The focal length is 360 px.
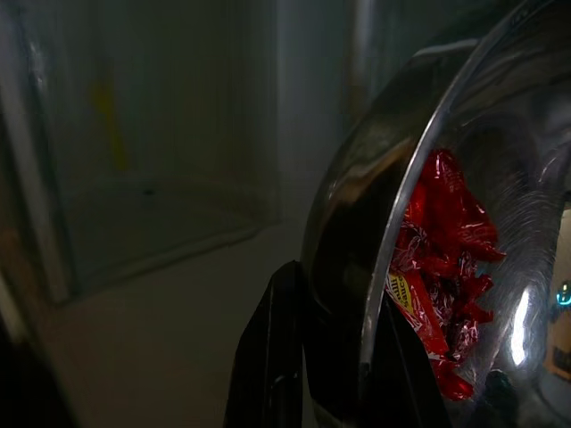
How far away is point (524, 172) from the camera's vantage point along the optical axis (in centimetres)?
16.0

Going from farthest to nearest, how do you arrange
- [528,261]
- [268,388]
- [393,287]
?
[528,261] > [393,287] > [268,388]

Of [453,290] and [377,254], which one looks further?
[453,290]

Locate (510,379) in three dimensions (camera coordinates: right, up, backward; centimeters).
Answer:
(11.0, -8.3, -17.6)

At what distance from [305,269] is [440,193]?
0.071m

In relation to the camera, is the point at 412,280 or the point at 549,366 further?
the point at 549,366

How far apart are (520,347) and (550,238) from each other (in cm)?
5.5

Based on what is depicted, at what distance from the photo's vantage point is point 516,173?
6.29 inches

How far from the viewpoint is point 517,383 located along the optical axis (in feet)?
0.578

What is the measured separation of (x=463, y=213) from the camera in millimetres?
131

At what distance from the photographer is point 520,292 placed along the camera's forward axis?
0.582ft

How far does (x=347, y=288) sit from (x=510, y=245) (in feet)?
0.456

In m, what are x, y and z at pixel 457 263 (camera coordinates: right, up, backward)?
(0.065, -0.020, -0.137)

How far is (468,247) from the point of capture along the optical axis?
137 millimetres

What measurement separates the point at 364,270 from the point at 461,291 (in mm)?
98

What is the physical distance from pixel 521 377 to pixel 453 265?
3.54 inches

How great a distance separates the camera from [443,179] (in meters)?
0.127

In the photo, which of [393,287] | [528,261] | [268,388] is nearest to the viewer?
[268,388]

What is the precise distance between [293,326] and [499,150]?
0.128 meters

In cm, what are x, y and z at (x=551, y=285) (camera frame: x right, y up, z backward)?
(13.1, -3.7, -17.8)

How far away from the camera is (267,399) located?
2.46 inches

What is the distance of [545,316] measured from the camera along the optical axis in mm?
180

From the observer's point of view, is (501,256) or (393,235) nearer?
(393,235)
